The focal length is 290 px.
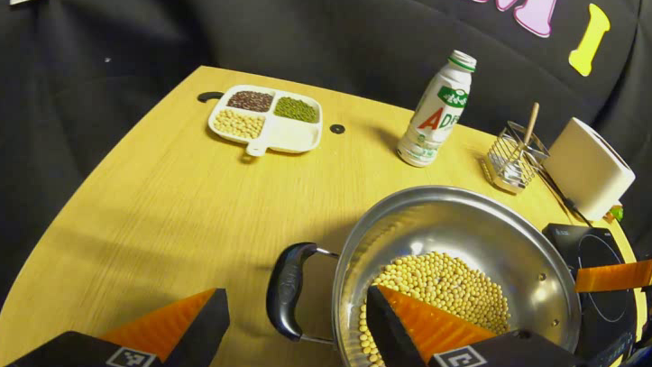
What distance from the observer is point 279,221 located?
0.943 feet

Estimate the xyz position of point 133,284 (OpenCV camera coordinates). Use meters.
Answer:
(-0.150, 0.097, 0.181)

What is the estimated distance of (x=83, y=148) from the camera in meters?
0.512

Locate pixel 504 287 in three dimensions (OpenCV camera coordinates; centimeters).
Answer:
(21.7, 14.4, 27.9)

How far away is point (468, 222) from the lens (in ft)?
0.964

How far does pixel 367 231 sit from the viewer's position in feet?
0.730

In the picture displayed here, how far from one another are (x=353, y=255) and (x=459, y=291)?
0.164 metres

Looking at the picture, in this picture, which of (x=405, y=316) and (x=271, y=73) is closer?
(x=405, y=316)

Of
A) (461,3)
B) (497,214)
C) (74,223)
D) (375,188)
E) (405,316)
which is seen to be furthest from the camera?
(461,3)

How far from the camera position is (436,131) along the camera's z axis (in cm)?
39.4

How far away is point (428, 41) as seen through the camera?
56.8 cm

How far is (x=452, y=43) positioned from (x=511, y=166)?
360 mm

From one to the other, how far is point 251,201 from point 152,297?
0.496ft

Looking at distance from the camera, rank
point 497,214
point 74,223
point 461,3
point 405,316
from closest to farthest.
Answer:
point 405,316
point 74,223
point 497,214
point 461,3

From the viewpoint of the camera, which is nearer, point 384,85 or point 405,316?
point 405,316

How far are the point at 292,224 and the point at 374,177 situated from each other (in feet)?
0.506

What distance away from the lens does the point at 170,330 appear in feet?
0.307

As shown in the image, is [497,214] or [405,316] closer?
[405,316]

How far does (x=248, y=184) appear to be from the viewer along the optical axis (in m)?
0.314

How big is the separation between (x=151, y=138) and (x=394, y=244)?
320 mm

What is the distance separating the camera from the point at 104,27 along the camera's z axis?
1.272 feet

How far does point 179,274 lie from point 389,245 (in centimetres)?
19.4

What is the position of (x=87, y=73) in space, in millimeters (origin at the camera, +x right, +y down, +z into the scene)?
(-527, -271, 435)
